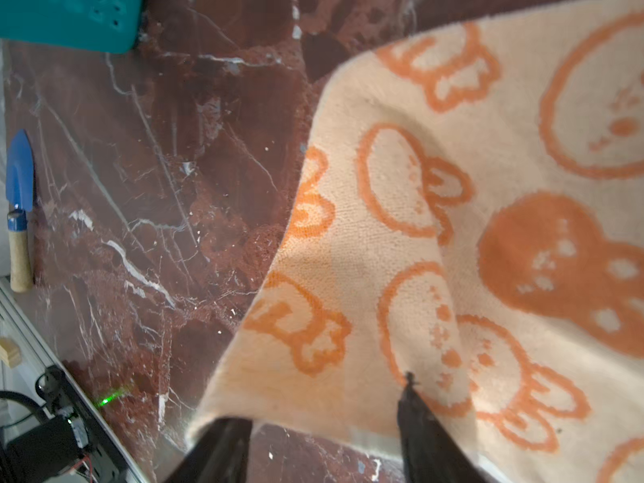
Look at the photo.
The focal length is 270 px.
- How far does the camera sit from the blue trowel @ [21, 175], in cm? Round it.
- 35 centimetres
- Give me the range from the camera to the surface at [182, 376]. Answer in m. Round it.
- 0.25 metres
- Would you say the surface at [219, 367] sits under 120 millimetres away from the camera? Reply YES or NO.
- YES
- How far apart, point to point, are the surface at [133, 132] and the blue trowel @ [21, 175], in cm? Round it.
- 24 centimetres
